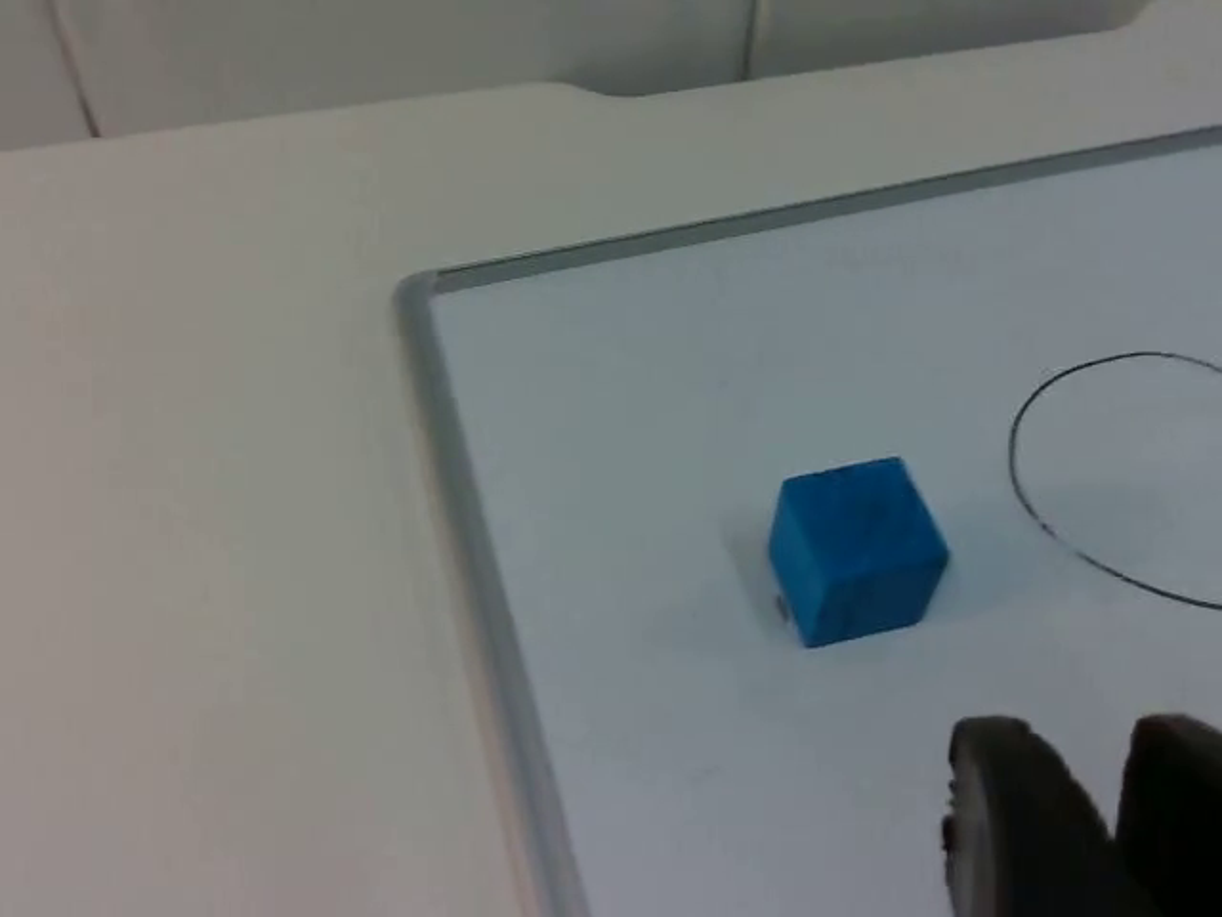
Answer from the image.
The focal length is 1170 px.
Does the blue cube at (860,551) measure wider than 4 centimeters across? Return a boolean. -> True
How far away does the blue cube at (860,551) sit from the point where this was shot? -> 42.7 centimeters.
